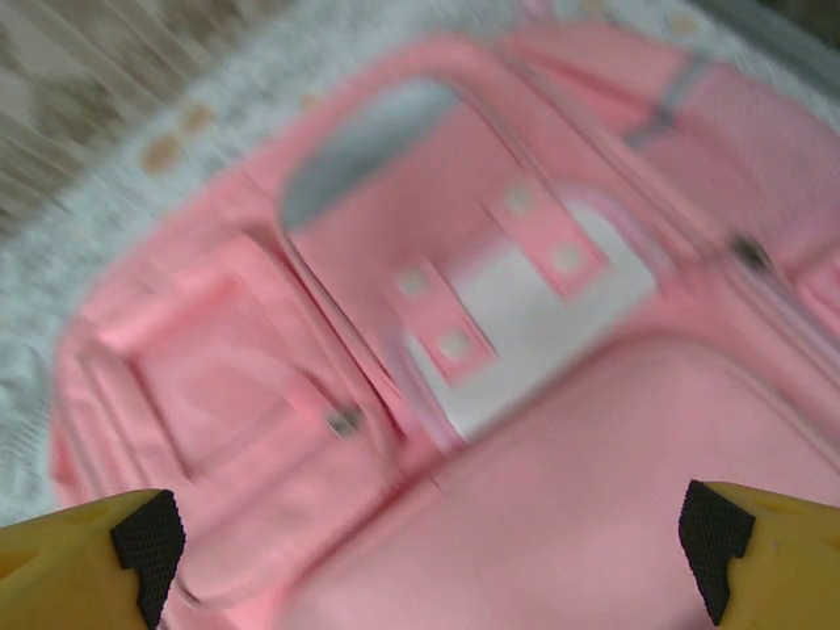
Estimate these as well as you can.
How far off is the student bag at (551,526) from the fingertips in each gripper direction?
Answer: Right 46 mm / down 76 mm / forward 65 mm.
